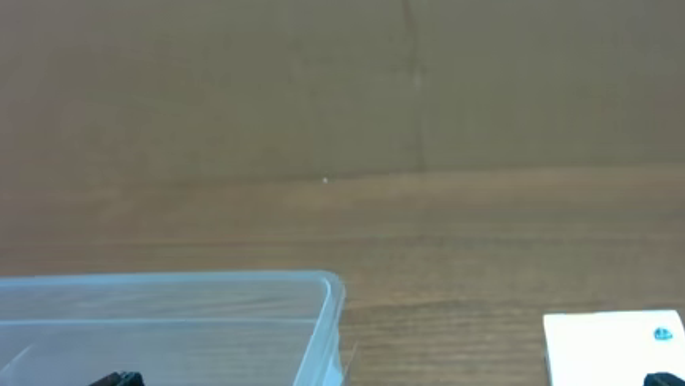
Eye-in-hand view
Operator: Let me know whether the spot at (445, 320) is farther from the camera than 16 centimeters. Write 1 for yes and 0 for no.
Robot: 1
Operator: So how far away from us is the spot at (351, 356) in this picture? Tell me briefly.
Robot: I'd say 36.9 centimeters.
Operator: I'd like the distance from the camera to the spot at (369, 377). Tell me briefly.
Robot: The camera is 34.8 centimeters from the spot at (369, 377).
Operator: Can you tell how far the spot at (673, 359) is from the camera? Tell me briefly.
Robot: 26.3 centimeters, roughly.
